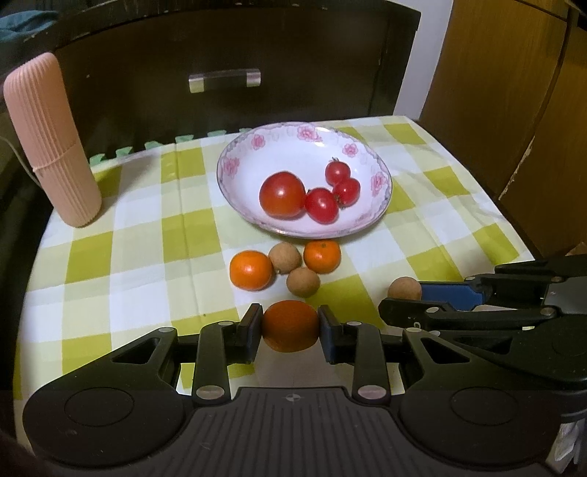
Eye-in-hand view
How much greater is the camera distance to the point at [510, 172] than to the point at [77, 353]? Around 0.389 m.
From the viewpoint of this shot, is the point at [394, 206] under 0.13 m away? No.
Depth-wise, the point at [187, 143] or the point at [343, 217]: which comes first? The point at [343, 217].
